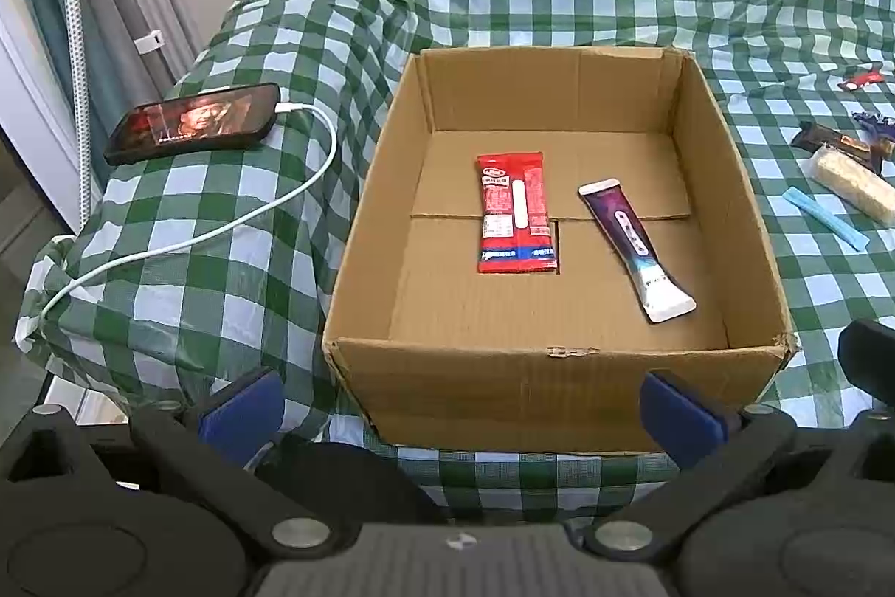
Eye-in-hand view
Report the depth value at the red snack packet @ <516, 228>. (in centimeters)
It's about 46.8 cm away.

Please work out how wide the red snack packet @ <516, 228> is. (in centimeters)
I'd estimate 5.5 cm.

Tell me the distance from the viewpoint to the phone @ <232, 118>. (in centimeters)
The depth is 40.7 cm.

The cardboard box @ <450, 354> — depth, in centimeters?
29.3 cm from the camera.

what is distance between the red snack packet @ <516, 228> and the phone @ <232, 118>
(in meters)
It's about 0.254 m.

